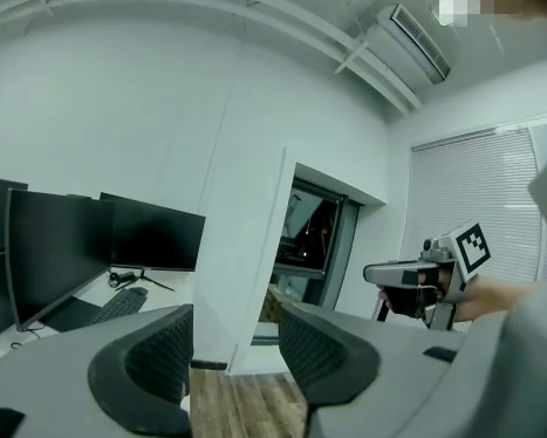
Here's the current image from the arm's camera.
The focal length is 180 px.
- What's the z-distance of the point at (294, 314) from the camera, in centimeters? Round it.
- 9 cm
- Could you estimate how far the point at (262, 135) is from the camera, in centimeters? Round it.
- 125 cm
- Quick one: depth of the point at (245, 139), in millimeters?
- 1190 mm
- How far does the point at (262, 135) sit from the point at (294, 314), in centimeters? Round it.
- 134 cm
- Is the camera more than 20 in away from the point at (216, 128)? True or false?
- true
